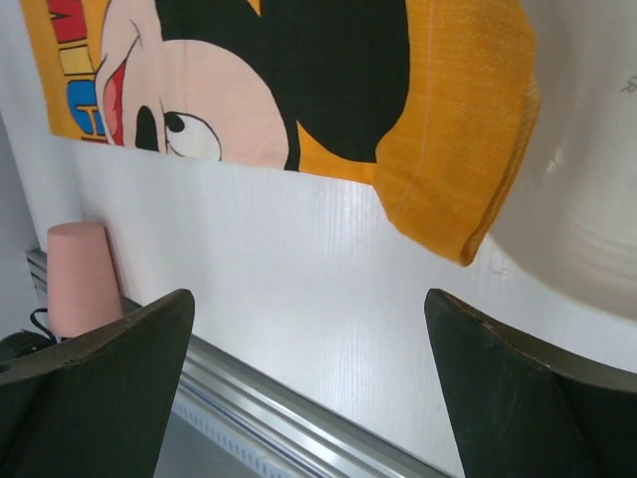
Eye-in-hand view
Kindly provide the distance between the point at x=27, y=186 and the point at x=242, y=60. Give it in inches.

About 20.8 inches

So how far away from us is the point at x=44, y=296 in this picture, in inches?

About 28.9 inches

Camera distance of the point at x=242, y=60, in inches?

About 11.1 inches

Please identify which of the point at x=296, y=237 and the point at x=152, y=198 is nearest the camera.

The point at x=296, y=237

